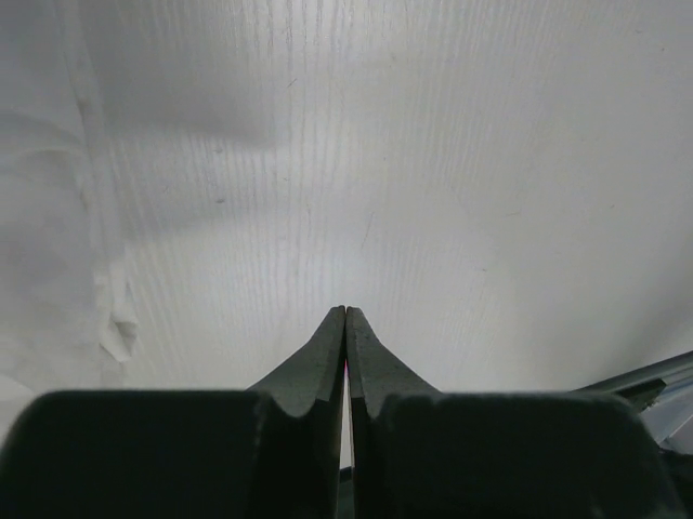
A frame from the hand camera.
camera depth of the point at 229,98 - 15.8 centimetres
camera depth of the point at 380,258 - 23.9 centimetres
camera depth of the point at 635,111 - 23.5 centimetres
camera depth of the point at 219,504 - 2.8 centimetres
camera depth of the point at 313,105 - 17.1 centimetres
